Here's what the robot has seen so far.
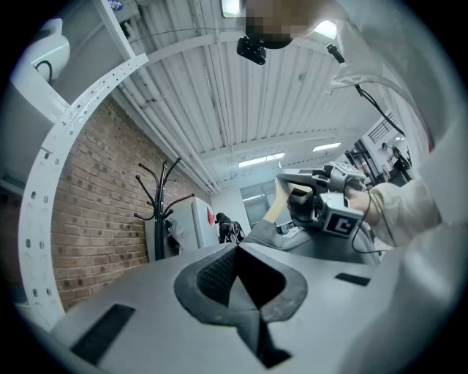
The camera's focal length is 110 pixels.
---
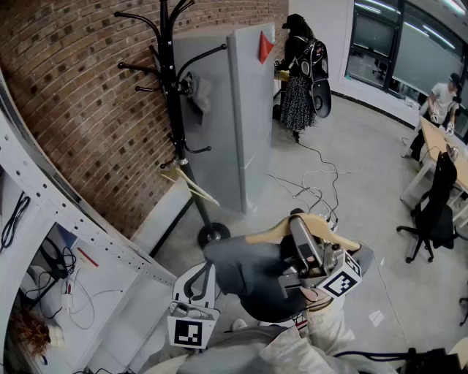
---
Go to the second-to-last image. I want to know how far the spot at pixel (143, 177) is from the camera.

About 1.03 m

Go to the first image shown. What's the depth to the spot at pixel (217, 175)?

About 3.68 m

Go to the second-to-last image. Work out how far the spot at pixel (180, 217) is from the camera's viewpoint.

About 0.83 m

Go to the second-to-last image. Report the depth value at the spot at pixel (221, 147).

About 2.48 m

